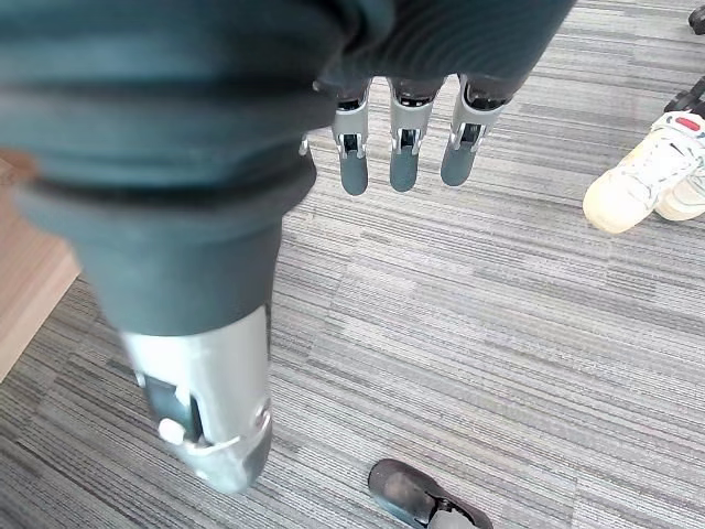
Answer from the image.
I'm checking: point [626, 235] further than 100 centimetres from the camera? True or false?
False

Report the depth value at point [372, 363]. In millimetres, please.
About 546 millimetres

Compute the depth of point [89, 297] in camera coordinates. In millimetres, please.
About 699 millimetres

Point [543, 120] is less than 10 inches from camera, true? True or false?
False

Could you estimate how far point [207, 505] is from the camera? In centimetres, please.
About 51.1 centimetres

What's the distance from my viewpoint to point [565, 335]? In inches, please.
About 20.0 inches

